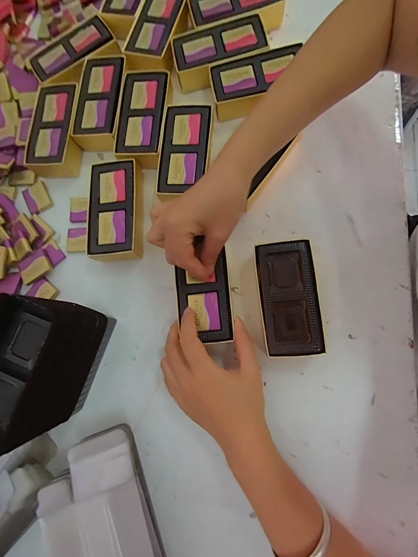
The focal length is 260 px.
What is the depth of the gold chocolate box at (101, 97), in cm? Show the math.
Edges: (105, 56), (91, 151)
Real span ≈ 12.7 cm
Span in pixels = √((105 − 91)² + (151 − 56)²) = 96 px
Depth = focal length × real span / span in pixels = 260 × 12.7 / 96 = 34.4 cm
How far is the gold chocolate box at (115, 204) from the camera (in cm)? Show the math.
Edges: (116, 160), (116, 260)
Real span ≈ 11.9 cm
Span in pixels = 260 − 160 = 100 px
Depth = focal length × real span / span in pixels = 260 × 11.9 / 100 = 30.9 cm
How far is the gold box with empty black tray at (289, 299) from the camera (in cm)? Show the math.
Edges: (280, 242), (296, 357)
Real span ≈ 12.1 cm
Span in pixels = √((296 − 280)² + (357 − 242)²) = 116 px
Depth = focal length × real span / span in pixels = 260 × 12.1 / 116 = 27.1 cm
